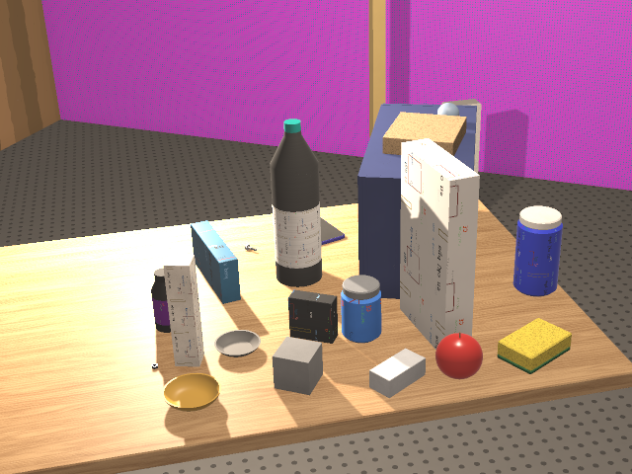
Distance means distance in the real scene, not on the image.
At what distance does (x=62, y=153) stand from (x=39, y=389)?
336.0 cm

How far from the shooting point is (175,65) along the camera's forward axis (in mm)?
4714

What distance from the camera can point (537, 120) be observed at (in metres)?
4.101

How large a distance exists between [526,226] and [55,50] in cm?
386.9

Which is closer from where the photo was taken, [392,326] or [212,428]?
[212,428]

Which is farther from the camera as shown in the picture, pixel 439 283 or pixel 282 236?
pixel 282 236

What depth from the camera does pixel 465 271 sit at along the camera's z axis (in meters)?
1.473

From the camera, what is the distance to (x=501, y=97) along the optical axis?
4120mm

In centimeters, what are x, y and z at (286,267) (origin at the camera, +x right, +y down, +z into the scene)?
(-5.4, 5.6, 175.0)

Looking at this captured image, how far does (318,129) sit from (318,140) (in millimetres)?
56

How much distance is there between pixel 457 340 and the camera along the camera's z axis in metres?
1.460

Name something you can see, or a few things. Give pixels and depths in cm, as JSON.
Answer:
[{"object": "bottle", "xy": [296, 209], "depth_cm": 169.2}, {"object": "jar", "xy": [360, 308], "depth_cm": 154.8}]

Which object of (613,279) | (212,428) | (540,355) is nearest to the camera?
(212,428)

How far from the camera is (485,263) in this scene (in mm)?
1824

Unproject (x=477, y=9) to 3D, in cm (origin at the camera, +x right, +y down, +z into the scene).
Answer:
(68.6, -96.7, 399.7)

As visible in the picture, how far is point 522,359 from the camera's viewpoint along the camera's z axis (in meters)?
1.489

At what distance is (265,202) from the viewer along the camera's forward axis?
4073mm

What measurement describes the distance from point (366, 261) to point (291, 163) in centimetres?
22.1
